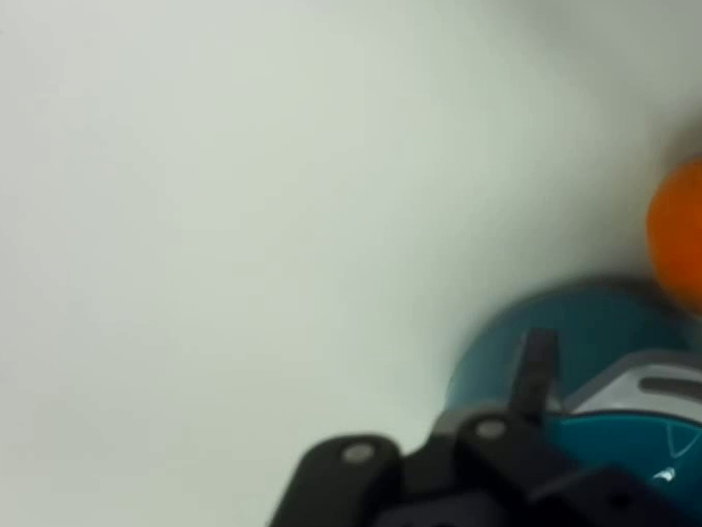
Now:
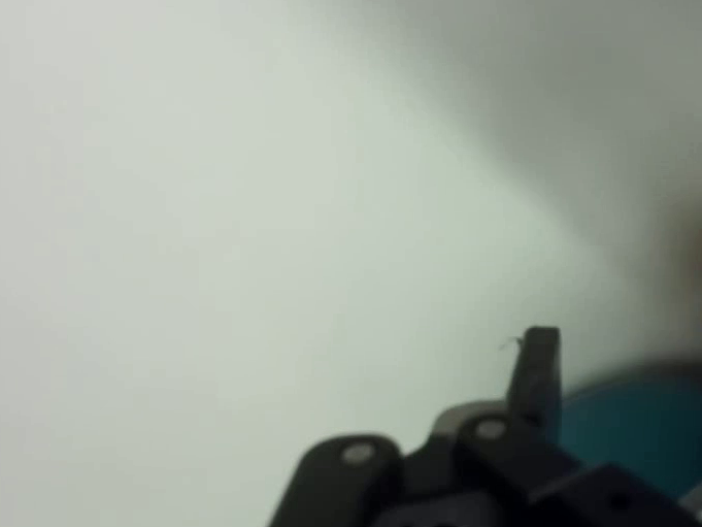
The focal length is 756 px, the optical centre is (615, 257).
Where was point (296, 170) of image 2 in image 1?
[297, 104]
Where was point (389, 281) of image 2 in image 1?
[373, 200]
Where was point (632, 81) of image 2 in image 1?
[580, 41]
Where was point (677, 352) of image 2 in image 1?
[614, 268]
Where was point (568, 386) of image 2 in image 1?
[522, 293]
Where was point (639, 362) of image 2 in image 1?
[582, 275]
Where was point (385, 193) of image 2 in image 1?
[371, 126]
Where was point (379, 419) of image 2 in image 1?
[363, 316]
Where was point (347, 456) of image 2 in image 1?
on the gripper
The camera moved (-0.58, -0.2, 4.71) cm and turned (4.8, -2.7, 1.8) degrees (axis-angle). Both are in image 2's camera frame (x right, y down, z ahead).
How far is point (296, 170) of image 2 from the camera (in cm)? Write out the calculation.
Match in image 1: (297, 104)
Lens distortion: small
With the camera's turn undone = (297, 104) rotated by (-4.8, 2.7, -1.8) degrees = (338, 180)
Parallax in x = 338 - 296 = 42 px
Pixels from centre = 338 - 615 = -277 px
Depth = (focal length · move right - pixels from centre · move ahead) / parallax = (756 · (-0.58) - (-277) · 4.71) / 42 = (-438.48 - (-1304.67)) / 42 = 866.19 / 42 = 20.6 cm
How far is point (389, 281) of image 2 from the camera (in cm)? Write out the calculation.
Match in image 1: (373, 200)
Lens distortion: small
With the camera's turn undone = (373, 200) rotated by (-4.8, 2.7, -1.8) degrees = (412, 271)
Parallax in x = 412 - 389 = 23 px
Pixels from centre = 412 - 615 = -203 px
Depth = (focal length · move right - pixels from centre · move ahead) / parallax = (756 · (-0.58) - (-203) · 4.71) / 23 = (-438.48 - (-956.13)) / 23 = 517.65 / 23 = 22.5 cm
